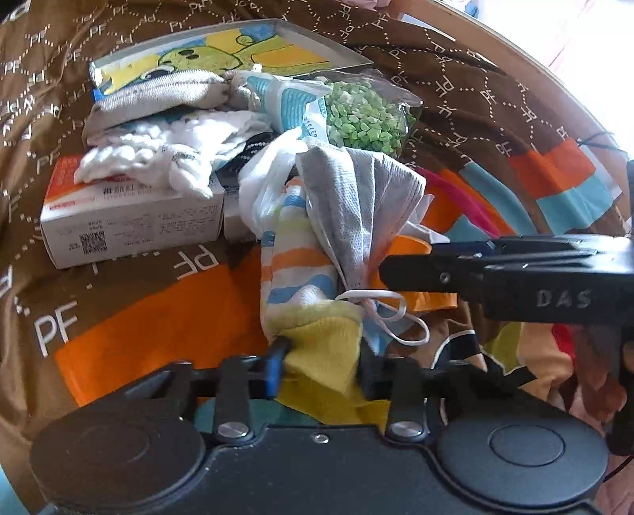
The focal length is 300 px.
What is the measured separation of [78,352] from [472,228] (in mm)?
334

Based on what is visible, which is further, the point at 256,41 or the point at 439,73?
the point at 256,41

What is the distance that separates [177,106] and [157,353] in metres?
0.167

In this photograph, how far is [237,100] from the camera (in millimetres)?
199

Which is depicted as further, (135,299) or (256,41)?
(256,41)

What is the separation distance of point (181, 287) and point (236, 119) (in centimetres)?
11.9

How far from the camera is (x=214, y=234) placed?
0.211m

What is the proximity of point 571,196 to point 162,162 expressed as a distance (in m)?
0.486

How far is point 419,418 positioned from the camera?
63 mm

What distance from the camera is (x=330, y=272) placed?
0.522 ft

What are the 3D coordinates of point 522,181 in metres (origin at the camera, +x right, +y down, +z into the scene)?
(0.283, -0.130, 0.331)

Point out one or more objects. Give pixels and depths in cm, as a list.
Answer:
- white knitted cloth [151,159]: 14.1 cm
- grey face mask [357,198]: 15.7 cm
- medicine box [131,222]: 16.0 cm
- striped sock [297,277]: 15.7 cm
- cartoon-printed box [222,56]: 35.5 cm
- brown-and-orange patterned quilt [131,309]: 14.3 cm

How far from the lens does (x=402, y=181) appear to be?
172mm

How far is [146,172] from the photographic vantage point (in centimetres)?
14.3

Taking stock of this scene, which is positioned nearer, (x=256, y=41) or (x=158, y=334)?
(x=158, y=334)

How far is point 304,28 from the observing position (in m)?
0.401

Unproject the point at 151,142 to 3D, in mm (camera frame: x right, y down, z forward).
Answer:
(-101, -78, 144)

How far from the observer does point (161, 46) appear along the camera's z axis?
0.322 meters
